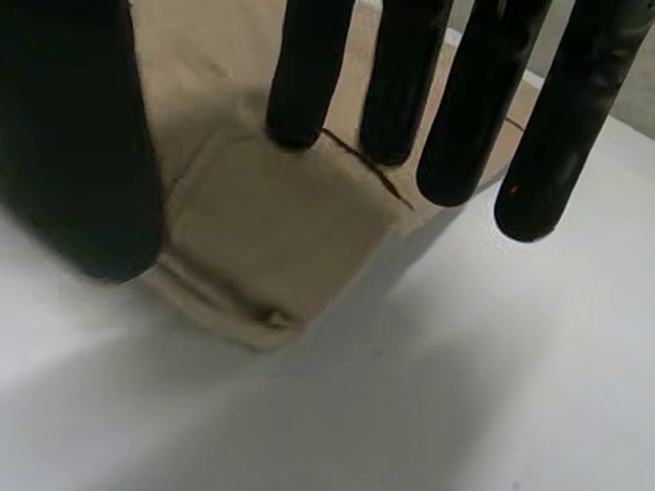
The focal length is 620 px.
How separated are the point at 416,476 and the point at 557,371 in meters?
0.08

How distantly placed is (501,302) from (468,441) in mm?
76

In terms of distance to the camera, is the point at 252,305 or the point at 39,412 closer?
the point at 39,412

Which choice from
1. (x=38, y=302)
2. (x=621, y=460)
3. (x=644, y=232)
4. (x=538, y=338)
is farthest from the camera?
(x=644, y=232)

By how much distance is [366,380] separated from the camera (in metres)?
0.17

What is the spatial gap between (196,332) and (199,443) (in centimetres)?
3.4

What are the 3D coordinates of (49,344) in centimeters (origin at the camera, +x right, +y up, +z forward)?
(-6.4, -2.3, 14.0)

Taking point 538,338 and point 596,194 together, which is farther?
point 596,194

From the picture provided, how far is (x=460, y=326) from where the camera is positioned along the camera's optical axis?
205 mm

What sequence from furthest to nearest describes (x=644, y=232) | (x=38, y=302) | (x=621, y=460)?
(x=644, y=232)
(x=621, y=460)
(x=38, y=302)

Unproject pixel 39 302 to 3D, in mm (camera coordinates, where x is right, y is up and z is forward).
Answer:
(-70, -14, 150)

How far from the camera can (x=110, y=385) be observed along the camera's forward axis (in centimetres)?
13.7

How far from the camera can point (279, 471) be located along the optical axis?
0.13 m

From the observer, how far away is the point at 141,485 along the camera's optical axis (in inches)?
4.75

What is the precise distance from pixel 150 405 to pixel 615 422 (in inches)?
5.56

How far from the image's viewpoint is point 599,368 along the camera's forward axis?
0.697 feet

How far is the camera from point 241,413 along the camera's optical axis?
0.471 feet

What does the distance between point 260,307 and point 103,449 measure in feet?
0.18

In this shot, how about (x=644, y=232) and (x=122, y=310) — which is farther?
(x=644, y=232)

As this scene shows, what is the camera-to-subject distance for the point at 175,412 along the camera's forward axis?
0.452 ft

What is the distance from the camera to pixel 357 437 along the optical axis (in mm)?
150

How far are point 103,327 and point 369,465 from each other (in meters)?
0.07

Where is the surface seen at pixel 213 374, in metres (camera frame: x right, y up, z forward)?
(-0.028, -0.031, 0.150)
